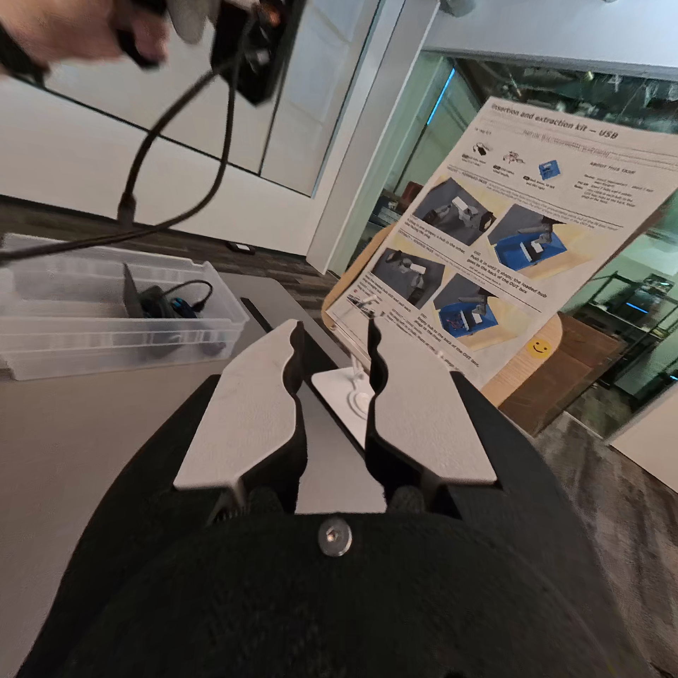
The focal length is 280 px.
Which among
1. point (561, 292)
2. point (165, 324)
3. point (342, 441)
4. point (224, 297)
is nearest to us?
point (561, 292)

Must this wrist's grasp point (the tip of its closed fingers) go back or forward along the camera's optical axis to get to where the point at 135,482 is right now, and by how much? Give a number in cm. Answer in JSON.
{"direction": "back", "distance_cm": 8.2}

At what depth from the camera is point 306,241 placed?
146.09 inches

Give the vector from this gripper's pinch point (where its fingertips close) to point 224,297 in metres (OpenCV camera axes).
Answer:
(-0.217, -0.072, 0.395)

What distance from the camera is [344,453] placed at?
474 millimetres

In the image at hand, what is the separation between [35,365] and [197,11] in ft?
1.319

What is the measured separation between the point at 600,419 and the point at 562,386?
6.860 feet

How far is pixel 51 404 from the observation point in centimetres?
34.3

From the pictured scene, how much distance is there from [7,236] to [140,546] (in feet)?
1.921

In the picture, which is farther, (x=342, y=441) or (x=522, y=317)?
(x=342, y=441)

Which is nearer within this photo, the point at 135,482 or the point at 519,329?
the point at 135,482

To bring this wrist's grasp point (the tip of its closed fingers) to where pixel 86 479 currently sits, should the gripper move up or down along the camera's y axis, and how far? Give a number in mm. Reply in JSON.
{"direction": "down", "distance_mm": 154}

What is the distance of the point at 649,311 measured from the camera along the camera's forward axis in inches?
186.96

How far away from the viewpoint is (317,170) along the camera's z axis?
10.679ft

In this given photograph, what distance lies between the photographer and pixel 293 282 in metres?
3.022

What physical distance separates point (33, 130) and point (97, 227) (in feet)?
2.029

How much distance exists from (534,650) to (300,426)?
5.6 centimetres

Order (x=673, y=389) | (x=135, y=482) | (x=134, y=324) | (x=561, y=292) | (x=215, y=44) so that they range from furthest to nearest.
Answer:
(x=673, y=389), (x=134, y=324), (x=561, y=292), (x=215, y=44), (x=135, y=482)

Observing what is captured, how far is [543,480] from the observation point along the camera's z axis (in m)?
0.062

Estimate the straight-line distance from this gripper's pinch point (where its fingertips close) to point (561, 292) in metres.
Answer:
0.351

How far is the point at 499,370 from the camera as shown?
37.9 cm

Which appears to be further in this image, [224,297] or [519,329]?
[224,297]

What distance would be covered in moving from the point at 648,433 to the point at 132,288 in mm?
4226

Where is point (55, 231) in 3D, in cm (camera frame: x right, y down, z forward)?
(-192.2, -72.8, 193.2)

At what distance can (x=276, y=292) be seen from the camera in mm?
867

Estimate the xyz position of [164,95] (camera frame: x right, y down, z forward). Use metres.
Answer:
(-1.315, -1.830, 2.141)

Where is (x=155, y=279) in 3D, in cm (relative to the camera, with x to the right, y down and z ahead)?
(-35.6, -11.6, 55.2)
